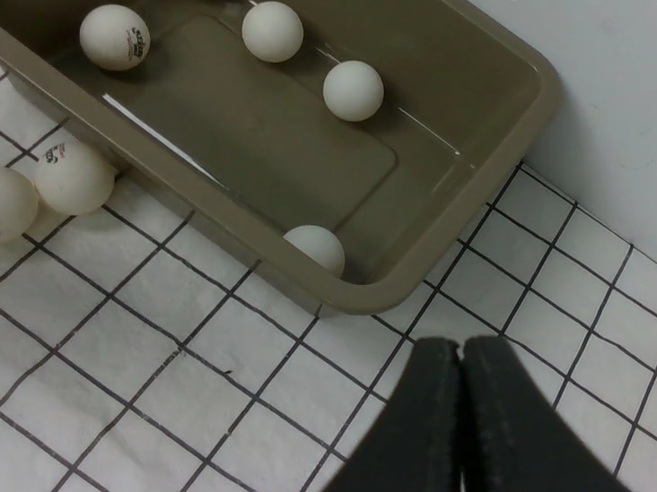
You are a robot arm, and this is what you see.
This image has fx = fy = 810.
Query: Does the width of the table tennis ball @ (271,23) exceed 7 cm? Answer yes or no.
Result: No.
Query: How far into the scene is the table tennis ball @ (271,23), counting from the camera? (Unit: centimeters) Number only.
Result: 53.6
